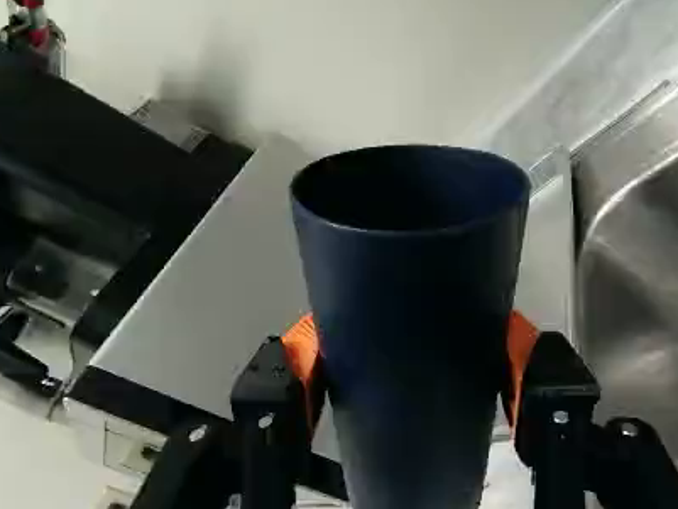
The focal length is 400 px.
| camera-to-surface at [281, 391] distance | 5.2 in |
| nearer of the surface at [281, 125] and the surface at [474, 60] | the surface at [474, 60] |
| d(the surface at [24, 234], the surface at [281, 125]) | 13.5 in |
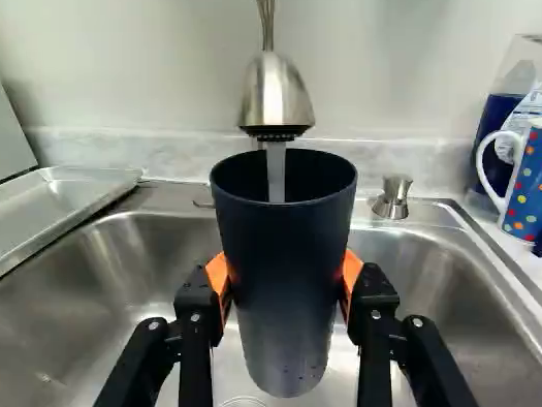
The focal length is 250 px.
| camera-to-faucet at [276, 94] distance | 6.0 in |
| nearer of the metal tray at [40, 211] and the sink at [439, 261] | the sink |
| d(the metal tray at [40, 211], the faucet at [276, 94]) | 20.1 in |
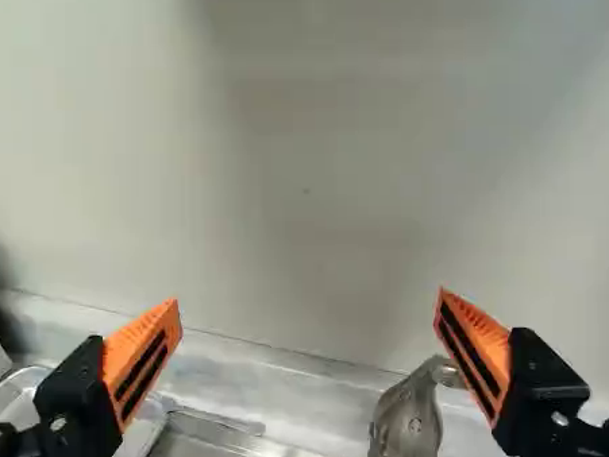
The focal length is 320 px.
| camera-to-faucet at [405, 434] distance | 8.4 in |
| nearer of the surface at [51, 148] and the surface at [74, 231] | the surface at [51, 148] |
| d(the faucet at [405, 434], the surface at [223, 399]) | 10.5 in |
